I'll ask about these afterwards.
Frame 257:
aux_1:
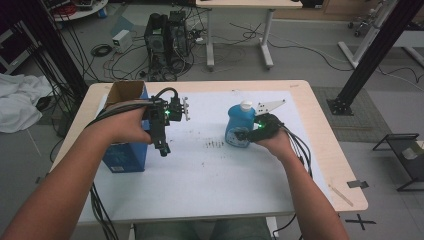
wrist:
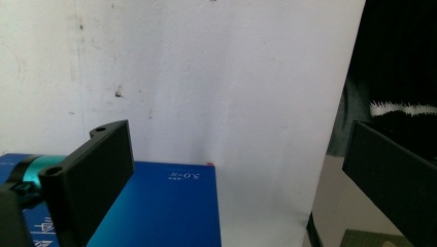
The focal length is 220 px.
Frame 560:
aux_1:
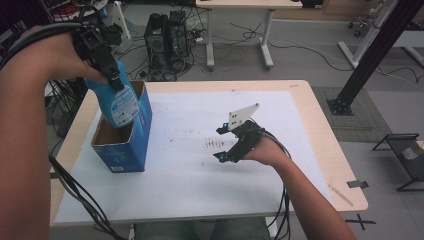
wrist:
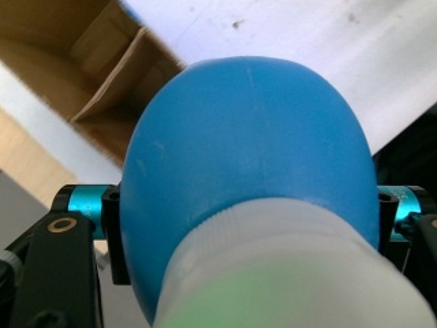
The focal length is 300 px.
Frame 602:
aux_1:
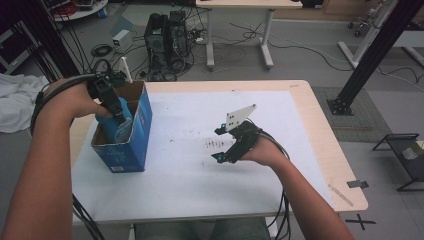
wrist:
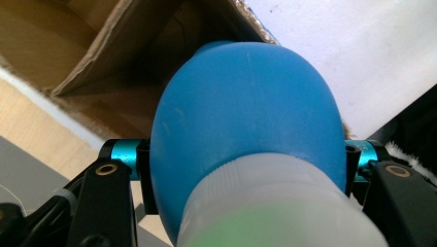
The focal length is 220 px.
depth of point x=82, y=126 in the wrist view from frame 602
The camera is 11.5 centimetres from point x=82, y=126 in the wrist view from frame 602.
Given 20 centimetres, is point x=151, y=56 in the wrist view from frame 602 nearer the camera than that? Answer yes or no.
No
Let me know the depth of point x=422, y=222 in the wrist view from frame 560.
8.5 centimetres or so.
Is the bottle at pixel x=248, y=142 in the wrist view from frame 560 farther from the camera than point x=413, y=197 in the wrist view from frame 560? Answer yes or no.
No
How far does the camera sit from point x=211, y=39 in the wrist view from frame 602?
About 25.9 centimetres from the camera.
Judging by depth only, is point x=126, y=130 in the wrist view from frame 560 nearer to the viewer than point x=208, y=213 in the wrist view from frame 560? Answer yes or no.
No
